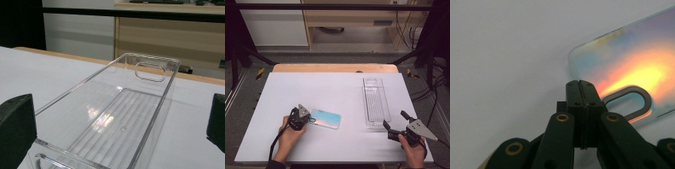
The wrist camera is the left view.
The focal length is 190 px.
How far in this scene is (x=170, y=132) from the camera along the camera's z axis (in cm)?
25.4

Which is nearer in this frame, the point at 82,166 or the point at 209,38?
the point at 82,166

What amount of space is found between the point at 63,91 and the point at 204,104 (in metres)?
0.26

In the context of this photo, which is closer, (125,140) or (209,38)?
(125,140)

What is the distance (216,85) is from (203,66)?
1095 mm

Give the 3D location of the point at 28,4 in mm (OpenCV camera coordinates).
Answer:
(-676, -642, 1470)

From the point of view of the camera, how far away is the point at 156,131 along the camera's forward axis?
0.19 meters

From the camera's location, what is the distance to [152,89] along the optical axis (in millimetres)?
337

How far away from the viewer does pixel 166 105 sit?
0.24 m

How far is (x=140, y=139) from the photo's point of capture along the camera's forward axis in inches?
9.41

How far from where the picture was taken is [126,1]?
1.66m

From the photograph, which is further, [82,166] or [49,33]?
[49,33]

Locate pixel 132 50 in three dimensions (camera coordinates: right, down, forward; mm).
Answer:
(167, -283, 1577)

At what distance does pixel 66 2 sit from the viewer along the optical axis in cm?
160.2

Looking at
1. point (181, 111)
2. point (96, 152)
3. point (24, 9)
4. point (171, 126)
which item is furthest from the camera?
point (24, 9)

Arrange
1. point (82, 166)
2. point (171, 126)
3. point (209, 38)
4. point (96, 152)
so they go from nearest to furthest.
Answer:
point (82, 166), point (96, 152), point (171, 126), point (209, 38)

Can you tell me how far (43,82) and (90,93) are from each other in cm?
18.8

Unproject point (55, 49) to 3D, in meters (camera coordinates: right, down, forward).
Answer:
(-0.576, -0.350, 1.865)

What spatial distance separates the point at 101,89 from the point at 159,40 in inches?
50.37

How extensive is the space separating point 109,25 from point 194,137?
4.634 feet

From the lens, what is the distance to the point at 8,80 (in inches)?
15.62

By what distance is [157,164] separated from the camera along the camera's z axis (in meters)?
0.20

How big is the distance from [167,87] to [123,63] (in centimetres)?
13.4
